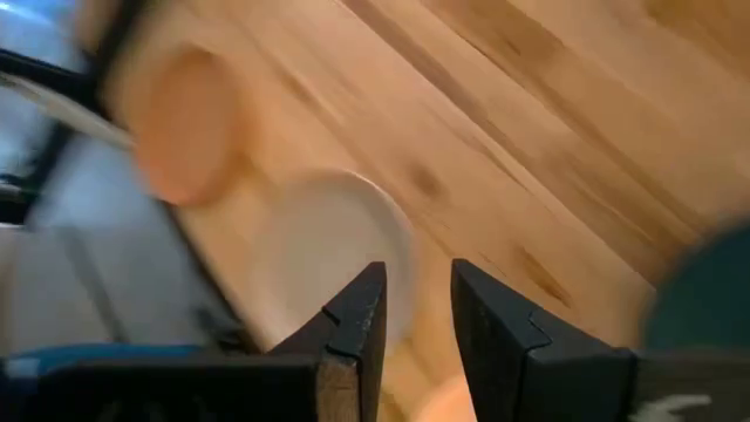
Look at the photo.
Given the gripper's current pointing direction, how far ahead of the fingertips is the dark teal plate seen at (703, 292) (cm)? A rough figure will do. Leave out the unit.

12

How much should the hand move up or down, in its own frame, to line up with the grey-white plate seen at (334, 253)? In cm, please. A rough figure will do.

down by 12

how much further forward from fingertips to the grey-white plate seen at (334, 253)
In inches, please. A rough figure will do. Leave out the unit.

10

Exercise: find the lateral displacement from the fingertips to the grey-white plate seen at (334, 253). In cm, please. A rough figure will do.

left by 6

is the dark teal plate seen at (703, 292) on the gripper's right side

yes

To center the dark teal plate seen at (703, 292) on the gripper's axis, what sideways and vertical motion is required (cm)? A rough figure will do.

right by 20, down by 8

